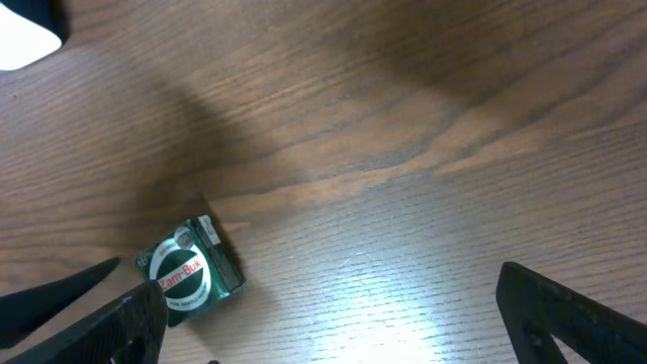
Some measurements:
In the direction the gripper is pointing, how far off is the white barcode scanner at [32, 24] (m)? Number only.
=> 0.222
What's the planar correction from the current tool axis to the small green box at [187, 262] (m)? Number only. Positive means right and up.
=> -0.099, -0.084
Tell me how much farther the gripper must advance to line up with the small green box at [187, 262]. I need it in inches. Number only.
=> 4.8
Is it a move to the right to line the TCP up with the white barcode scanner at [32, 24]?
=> Nope.
